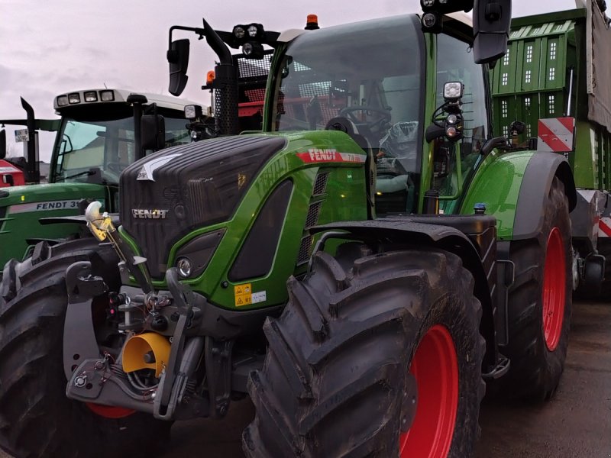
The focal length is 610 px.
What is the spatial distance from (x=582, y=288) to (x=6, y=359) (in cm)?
587

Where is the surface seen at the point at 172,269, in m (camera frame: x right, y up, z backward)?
(-0.53, -0.16, -2.43)

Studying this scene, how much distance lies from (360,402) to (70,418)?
1.57 meters

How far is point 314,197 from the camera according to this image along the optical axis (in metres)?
2.89

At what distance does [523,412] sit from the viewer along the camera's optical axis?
3.79 metres

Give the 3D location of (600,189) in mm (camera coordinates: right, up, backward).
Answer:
(3365, 448, -7000)

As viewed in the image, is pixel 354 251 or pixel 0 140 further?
pixel 0 140

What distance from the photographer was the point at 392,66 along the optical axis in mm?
3479

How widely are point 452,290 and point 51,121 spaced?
265 inches

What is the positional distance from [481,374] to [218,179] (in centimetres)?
150

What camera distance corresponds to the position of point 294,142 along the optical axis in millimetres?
2855

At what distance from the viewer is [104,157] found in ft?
23.1

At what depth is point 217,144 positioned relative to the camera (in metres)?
2.81

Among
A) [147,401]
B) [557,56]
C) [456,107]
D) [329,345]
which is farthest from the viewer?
[557,56]

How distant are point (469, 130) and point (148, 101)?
4.66 m

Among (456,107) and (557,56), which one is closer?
(456,107)

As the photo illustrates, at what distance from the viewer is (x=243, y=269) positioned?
2.61m

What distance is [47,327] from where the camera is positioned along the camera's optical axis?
2.81m

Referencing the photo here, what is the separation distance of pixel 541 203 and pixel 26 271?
2869 mm

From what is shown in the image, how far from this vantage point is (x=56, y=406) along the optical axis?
280 centimetres

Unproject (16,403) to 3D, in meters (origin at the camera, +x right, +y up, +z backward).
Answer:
(-1.30, -0.79, -2.77)

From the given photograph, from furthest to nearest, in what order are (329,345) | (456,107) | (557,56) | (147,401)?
(557,56) > (456,107) > (147,401) > (329,345)

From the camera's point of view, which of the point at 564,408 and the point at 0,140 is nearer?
the point at 564,408
